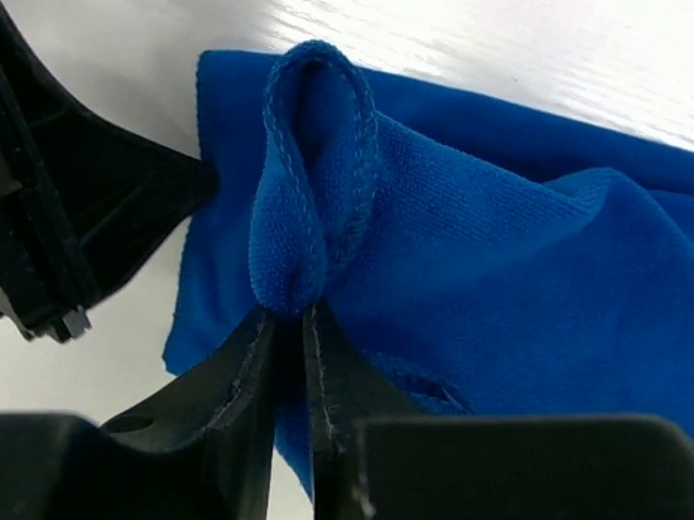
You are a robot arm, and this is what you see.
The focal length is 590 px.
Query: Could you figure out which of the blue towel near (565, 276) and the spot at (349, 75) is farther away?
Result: The blue towel near (565, 276)
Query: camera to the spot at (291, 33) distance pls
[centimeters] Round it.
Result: 23 centimeters
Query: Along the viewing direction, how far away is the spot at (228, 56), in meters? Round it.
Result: 0.23 meters
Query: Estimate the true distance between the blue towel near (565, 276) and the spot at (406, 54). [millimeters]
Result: 101 millimeters
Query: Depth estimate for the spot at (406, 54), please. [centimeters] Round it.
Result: 23 centimeters
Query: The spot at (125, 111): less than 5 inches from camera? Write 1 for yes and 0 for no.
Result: 0
